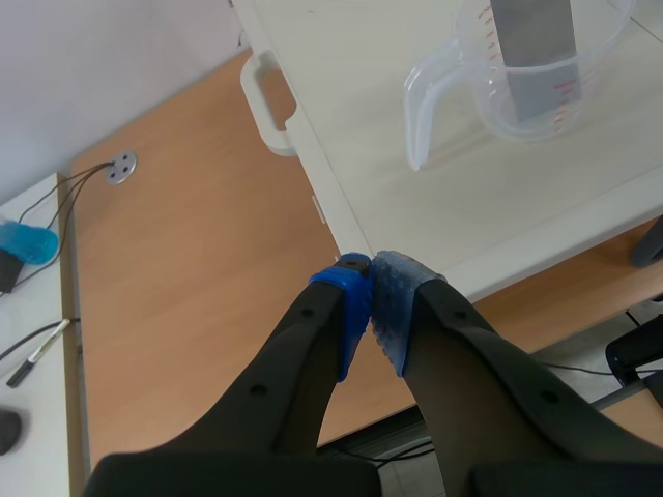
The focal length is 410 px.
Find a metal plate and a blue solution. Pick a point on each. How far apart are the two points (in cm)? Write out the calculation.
Metal plate: at (125, 161), depth ≈ 77.0 cm
Blue solution: at (33, 243), depth ≈ 70.4 cm
Gap in the image plane ≈ 20.5 cm
Depth gap = 77.0 - 70.4 = 6.6 cm
Distance = √(gap in the image plane² + depth gap²) = √(20.5² + 6.6²) = 21.5 cm
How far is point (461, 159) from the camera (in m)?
0.307
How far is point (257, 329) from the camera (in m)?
0.555
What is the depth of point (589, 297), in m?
0.437
